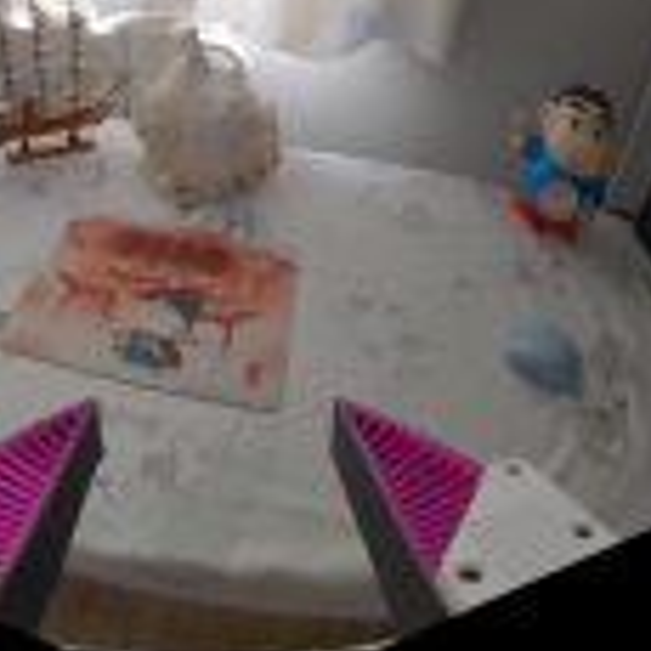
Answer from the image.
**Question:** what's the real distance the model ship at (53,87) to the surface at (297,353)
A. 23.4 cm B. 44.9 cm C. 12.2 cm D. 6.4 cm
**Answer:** B.

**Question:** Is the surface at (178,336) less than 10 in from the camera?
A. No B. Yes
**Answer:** A.

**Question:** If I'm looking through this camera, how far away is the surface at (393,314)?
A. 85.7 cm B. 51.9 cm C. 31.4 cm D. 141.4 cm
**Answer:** B.

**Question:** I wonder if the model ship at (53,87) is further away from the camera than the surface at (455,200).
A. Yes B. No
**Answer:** B.

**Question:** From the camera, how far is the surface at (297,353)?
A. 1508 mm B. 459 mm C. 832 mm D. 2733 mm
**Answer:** B.

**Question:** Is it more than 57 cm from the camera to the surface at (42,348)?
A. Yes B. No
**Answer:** B.

